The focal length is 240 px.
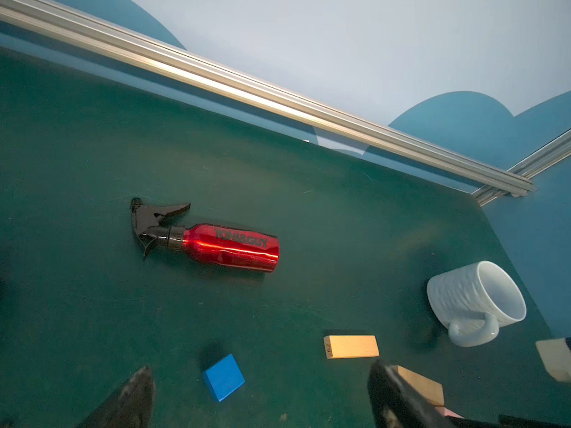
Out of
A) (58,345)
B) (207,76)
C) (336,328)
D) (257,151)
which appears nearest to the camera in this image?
(58,345)

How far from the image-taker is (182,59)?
1.141ft

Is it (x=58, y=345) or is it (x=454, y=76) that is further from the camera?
(x=454, y=76)

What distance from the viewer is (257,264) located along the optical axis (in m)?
0.29

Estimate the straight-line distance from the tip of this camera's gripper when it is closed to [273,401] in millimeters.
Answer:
209

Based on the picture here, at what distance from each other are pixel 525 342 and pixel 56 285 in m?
0.77

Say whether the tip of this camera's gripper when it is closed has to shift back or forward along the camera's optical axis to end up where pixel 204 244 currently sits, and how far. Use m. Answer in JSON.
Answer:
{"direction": "forward", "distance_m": 0.176}

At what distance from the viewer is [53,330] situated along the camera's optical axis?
195 millimetres

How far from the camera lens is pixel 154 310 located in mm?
241

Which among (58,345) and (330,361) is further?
(330,361)

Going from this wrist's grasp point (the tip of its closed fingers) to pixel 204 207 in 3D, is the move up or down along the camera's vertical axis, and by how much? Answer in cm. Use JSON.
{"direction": "up", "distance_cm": 6.6}

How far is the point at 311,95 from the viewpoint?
46.3cm

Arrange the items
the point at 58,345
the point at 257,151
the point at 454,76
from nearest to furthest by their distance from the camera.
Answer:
the point at 58,345, the point at 257,151, the point at 454,76

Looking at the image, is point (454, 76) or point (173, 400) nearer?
point (173, 400)

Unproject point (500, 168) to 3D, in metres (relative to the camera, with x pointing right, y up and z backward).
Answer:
(0.534, 0.105, -0.679)

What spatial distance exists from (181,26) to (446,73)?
0.45 m

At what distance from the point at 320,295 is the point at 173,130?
1.102 feet

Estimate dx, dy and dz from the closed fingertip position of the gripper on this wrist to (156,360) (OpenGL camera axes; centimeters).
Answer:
(-12.1, -7.9, -13.1)

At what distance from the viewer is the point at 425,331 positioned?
1.312 ft

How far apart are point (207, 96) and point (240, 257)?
0.29 meters

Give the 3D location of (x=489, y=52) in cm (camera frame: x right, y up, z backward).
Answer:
(32.9, 24.5, -45.5)

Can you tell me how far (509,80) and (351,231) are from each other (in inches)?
15.07

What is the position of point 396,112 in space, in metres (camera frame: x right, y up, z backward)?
(0.214, 0.183, -0.517)

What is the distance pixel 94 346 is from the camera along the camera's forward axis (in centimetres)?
20.3

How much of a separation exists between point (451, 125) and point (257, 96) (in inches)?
16.55

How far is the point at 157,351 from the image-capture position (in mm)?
224

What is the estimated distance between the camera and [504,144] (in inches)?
24.30
